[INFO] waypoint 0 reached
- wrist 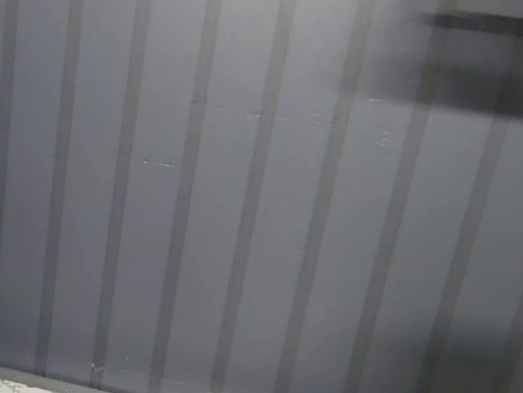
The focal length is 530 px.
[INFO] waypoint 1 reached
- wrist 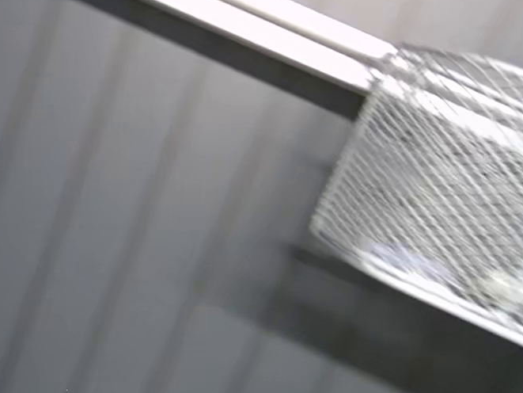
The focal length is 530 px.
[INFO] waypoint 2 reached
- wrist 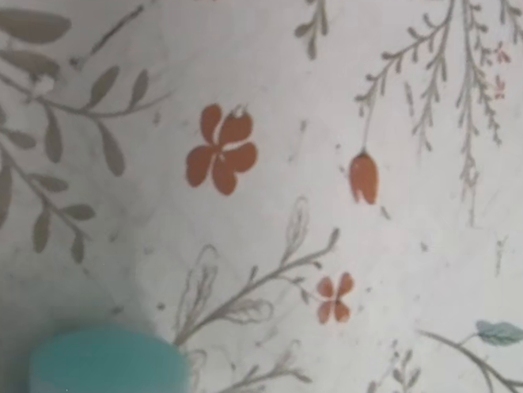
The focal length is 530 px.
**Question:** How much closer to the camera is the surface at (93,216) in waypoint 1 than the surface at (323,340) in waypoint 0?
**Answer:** 0.120 m

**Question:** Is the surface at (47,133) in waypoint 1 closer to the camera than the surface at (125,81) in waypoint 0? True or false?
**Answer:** true

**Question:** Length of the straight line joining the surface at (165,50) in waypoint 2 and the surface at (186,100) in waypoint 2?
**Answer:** 0.009 m

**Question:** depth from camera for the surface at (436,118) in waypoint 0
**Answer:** 0.468 m

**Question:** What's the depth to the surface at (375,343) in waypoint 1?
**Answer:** 0.431 m

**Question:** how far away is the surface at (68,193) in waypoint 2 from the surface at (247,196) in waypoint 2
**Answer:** 0.039 m

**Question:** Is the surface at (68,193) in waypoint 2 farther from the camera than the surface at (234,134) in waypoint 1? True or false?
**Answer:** false

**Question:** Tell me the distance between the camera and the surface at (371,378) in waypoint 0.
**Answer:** 0.510 m

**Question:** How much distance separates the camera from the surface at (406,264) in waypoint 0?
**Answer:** 0.491 m

